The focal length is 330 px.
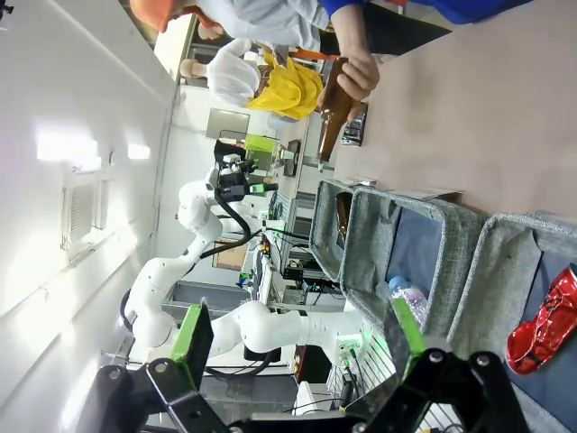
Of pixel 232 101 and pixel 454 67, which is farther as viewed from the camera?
pixel 232 101

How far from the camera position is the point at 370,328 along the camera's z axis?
3.176 feet

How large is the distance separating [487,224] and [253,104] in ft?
7.637

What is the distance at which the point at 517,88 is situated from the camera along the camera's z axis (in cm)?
35.1

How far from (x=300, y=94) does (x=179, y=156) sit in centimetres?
399.7

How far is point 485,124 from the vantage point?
419 millimetres

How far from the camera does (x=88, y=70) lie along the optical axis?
7.752 ft

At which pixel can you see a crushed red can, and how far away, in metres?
[544,320], 0.240 metres

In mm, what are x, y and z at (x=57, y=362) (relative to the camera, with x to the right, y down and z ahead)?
(-2206, 1328, 2351)

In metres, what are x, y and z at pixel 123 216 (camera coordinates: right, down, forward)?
(-2.259, -0.075, 4.081)

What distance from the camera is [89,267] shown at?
3.072 m

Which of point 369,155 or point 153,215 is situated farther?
point 153,215

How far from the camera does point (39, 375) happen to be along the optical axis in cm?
201.2

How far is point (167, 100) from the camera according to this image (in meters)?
5.217

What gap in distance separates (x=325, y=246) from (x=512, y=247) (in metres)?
0.686

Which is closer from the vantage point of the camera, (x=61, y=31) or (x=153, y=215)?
(x=61, y=31)

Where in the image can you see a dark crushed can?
(352, 126)

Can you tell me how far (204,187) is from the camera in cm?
102.5

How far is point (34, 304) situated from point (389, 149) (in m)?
2.745
